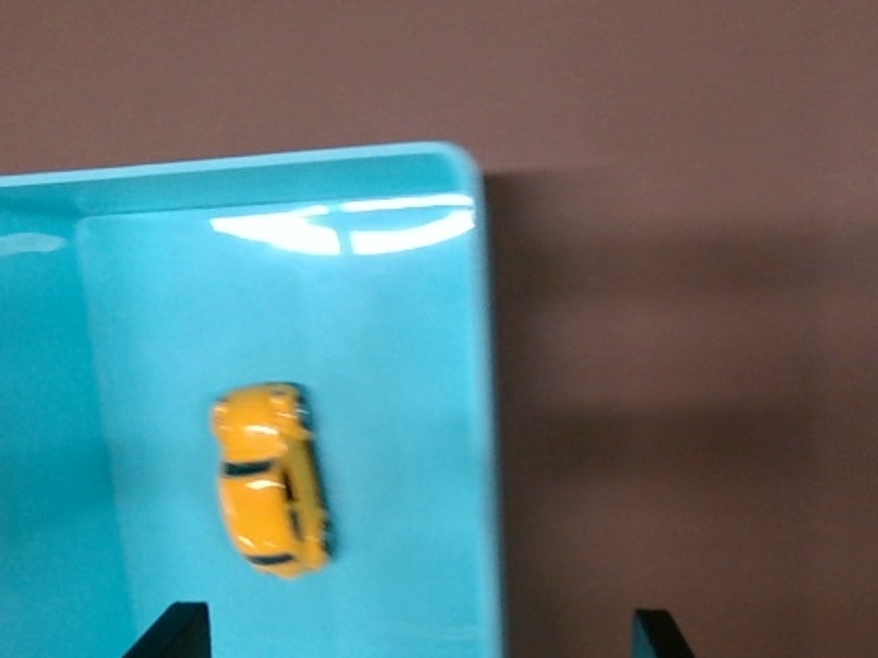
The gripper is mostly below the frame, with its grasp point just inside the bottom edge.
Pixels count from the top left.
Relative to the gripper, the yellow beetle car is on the left.
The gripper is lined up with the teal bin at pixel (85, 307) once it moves 0.202 meters to the left and 0.081 meters up.
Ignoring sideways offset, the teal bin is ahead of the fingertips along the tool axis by 0.238 meters.
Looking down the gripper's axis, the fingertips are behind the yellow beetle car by 0.193 meters.
